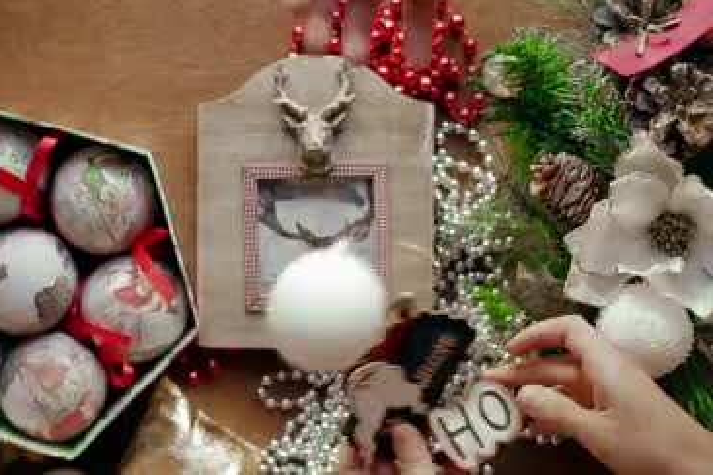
Give an estimate of the distance between the photo in frame located at (308, 185) and the white christmas ball ornament located at (326, 310). -> 0.29 meters
Estimate depth: the white christmas ball ornament located at (326, 310). -> 1.05 meters
I'd like to know which is nearer the camera: the spot at pixel (139, 337) or the spot at pixel (347, 289). -> the spot at pixel (347, 289)
